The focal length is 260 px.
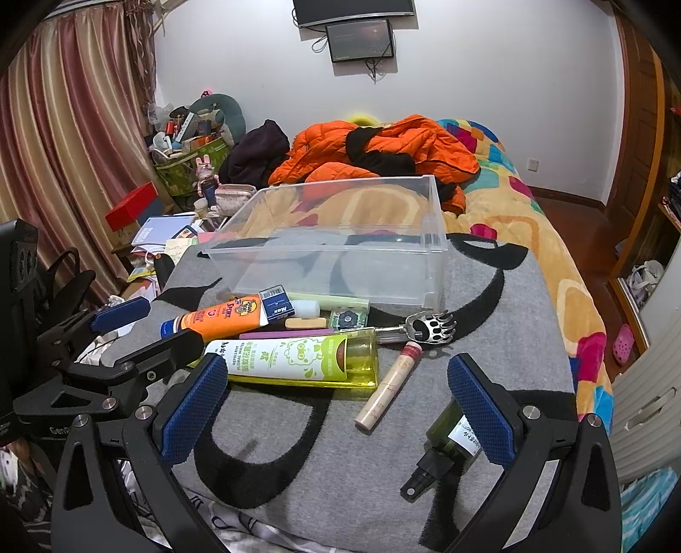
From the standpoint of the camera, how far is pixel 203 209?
1080mm

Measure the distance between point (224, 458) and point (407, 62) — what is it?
194.2 cm

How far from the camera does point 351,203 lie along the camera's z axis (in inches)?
14.18

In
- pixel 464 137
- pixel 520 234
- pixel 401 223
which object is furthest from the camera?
pixel 464 137

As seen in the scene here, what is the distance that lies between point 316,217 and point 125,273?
1.749 m

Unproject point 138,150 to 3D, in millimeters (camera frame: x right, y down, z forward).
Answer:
(-1459, -979, 1361)

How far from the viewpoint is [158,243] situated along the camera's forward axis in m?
0.797

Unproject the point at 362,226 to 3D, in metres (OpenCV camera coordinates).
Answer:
(0.039, -0.083, 0.378)

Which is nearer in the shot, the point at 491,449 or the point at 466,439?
the point at 491,449

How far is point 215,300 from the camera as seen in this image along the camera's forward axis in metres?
0.306

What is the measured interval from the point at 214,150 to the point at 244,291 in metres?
1.715

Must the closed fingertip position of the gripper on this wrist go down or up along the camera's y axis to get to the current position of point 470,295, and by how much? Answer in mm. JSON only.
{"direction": "up", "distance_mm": 23}

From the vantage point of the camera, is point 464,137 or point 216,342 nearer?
point 216,342

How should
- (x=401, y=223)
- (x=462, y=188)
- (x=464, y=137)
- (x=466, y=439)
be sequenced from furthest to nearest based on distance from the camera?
(x=464, y=137), (x=462, y=188), (x=401, y=223), (x=466, y=439)

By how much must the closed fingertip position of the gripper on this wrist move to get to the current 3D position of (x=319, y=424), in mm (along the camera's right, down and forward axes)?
(-14, 78, 61)

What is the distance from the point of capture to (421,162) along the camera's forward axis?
2.223ft

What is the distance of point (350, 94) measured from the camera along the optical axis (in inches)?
56.81

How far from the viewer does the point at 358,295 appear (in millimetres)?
268

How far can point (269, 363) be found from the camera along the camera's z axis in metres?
0.205

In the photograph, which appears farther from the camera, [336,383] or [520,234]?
[520,234]

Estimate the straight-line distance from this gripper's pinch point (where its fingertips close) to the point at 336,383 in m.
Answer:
0.079

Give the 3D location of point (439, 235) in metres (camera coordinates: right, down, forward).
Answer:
(0.090, -0.041, 0.213)

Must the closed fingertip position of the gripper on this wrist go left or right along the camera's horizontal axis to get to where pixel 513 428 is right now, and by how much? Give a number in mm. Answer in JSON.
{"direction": "right", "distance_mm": 52}

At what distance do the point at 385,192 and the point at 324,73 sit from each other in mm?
1643

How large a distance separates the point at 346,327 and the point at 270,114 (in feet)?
6.366

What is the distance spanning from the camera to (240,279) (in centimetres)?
30.1

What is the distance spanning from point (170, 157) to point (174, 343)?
6.634 feet
